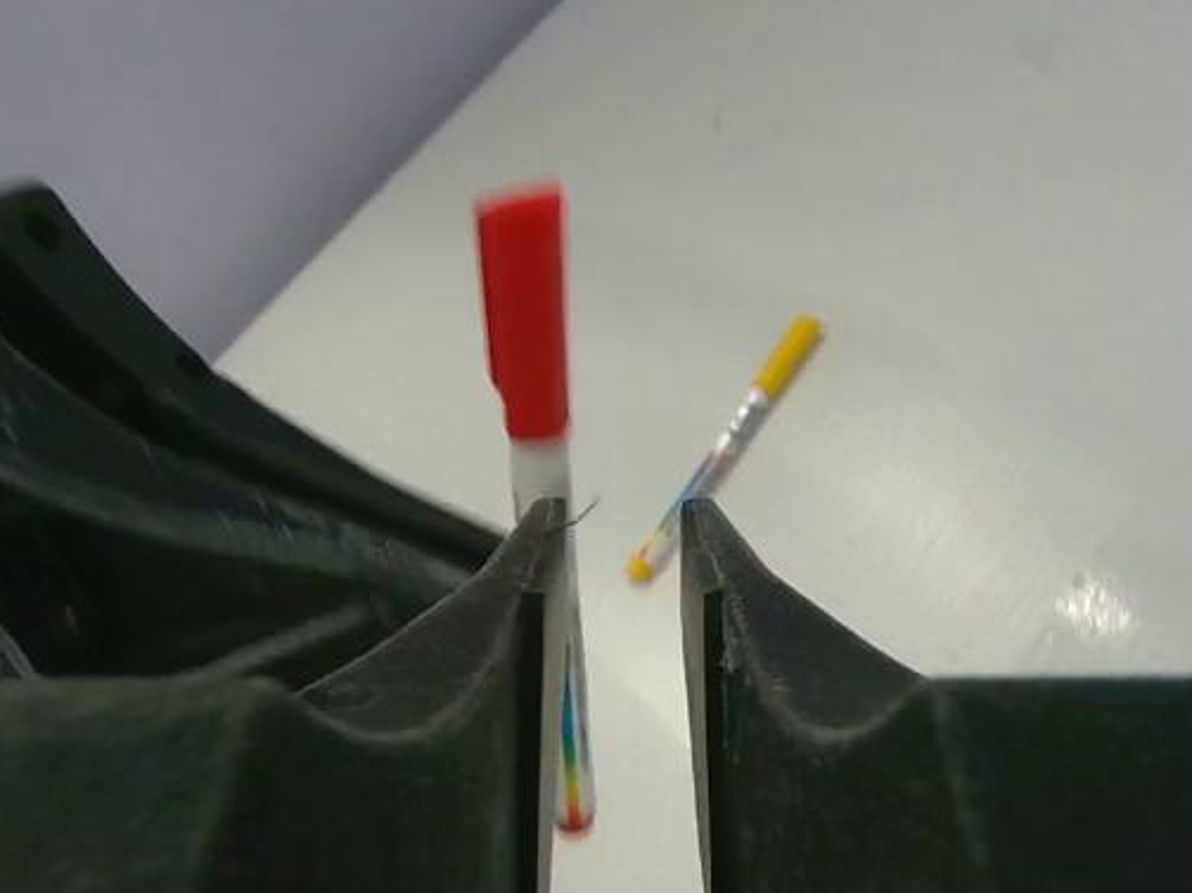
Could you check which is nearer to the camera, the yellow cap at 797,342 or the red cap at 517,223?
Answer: The red cap
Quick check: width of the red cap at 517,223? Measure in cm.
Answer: 1.2 centimetres
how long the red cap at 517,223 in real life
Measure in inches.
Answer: 1.6 inches
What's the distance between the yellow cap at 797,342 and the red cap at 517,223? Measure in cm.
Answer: 30.1 centimetres
